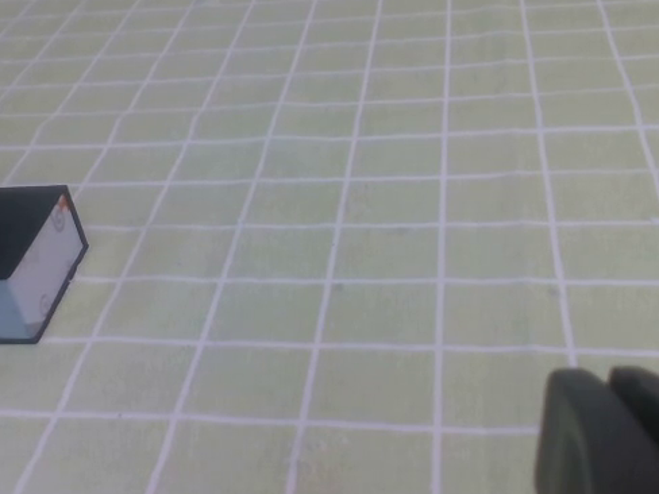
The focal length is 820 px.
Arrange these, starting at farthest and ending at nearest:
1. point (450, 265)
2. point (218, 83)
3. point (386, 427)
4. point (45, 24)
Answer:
1. point (45, 24)
2. point (218, 83)
3. point (450, 265)
4. point (386, 427)

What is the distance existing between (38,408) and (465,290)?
18.9cm

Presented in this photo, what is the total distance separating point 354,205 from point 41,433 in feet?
0.632

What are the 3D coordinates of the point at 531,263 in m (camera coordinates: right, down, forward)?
(0.091, 0.008, 0.377)

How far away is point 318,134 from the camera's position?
1.611ft

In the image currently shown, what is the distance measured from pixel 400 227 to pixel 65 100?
0.280m

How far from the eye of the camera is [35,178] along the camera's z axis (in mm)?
483

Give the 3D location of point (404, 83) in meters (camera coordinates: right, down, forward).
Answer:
(0.047, -0.104, 0.530)

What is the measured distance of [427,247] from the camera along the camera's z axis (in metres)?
0.394

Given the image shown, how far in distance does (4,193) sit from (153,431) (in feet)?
0.479

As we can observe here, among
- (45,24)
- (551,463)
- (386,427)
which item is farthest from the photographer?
(45,24)

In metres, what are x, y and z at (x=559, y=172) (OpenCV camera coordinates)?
(0.118, -0.038, 0.432)

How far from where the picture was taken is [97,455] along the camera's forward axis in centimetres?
30.9

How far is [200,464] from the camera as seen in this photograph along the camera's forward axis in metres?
0.301

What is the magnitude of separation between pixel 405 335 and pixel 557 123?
0.615 ft

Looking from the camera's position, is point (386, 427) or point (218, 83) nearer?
point (386, 427)

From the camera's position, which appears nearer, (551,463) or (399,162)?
(551,463)

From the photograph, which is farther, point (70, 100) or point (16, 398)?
point (70, 100)

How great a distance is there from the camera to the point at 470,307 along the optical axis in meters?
0.358

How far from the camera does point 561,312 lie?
1.149ft

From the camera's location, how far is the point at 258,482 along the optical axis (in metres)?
0.293

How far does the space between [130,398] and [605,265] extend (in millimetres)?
214

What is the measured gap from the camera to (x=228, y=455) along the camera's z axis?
0.304 m
